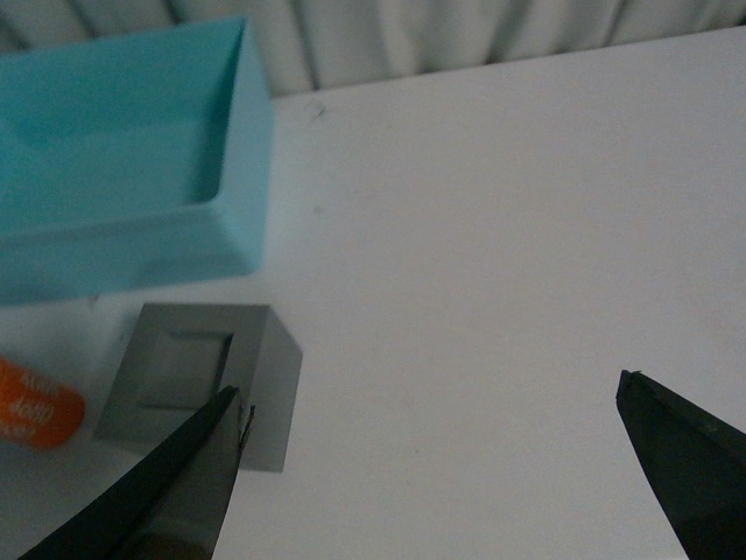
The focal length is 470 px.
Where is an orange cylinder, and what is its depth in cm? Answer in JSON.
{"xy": [35, 408], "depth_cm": 31.5}
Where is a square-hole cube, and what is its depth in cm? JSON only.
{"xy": [199, 378], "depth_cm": 28.4}
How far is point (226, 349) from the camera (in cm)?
29.1
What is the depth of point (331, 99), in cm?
51.2
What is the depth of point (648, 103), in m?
0.45
